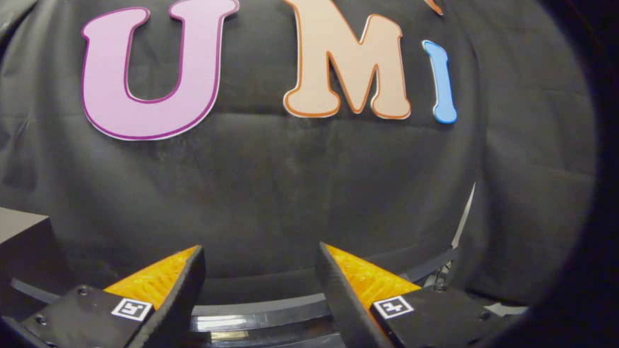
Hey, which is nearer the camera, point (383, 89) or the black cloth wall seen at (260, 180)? the black cloth wall seen at (260, 180)
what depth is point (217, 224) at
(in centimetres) 36 cm
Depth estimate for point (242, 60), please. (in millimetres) 312 mm
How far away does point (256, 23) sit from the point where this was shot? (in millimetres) 308 mm
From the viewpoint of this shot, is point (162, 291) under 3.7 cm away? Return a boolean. false
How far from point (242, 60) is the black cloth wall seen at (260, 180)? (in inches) 9 in
